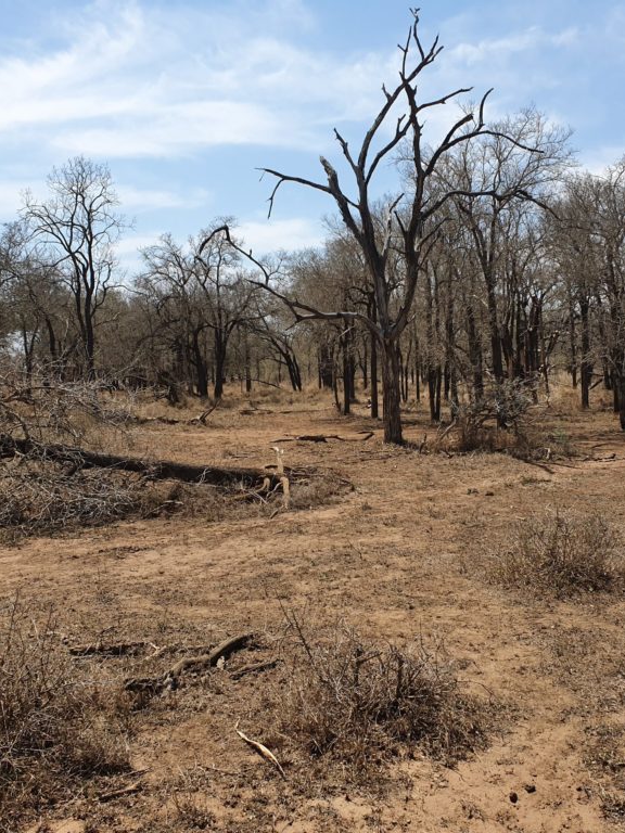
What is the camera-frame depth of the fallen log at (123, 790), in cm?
334.1
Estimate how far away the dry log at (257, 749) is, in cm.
362.9
